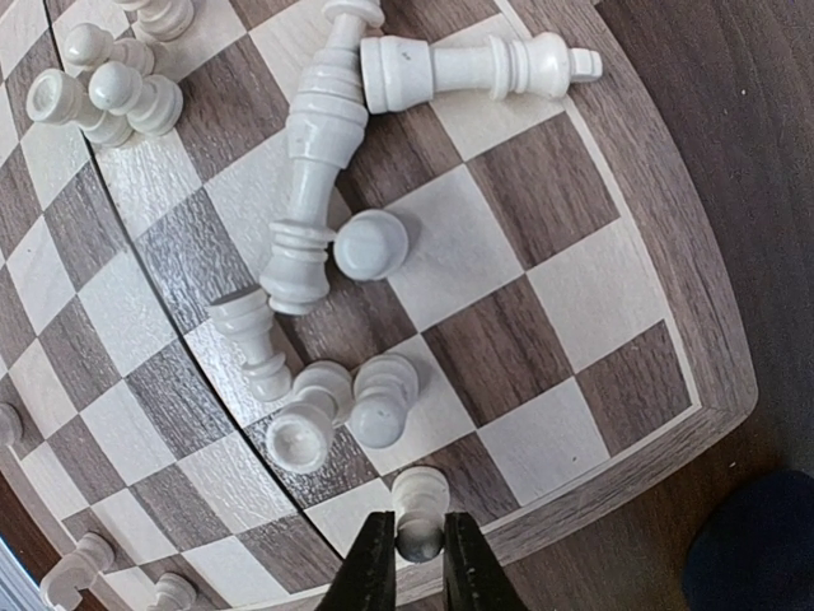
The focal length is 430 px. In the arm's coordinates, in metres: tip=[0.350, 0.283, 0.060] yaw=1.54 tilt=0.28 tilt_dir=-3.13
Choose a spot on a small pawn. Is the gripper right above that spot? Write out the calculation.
Small pawn: pixel (420, 489)
Going straight down, the gripper lands at: (420, 533)
Gap right in the image ≈ 0.000 m
Gap up in the image ≈ 0.005 m
Image right, in the arm's axes = (cos(yaw), sin(yaw)) = (cos(1.54), sin(1.54)) = (0.031, 1.000)
Image up, in the arm's axes = (-sin(yaw), cos(yaw)) = (-1.000, 0.031)
Move = gap right × image right + gap up × image up = 0.000 × (0.031, 1.000) + 0.005 × (-1.000, 0.031) = (-0.005, 0.000) m
New position = tip + move = (0.350, 0.283) + (-0.005, 0.000) = (0.345, 0.283) m
Length of the move = √((-0.005)² + 0.000²) = 0.005 m
Lined up (within 0.02 m)? 0.005 < 0.02, so yes
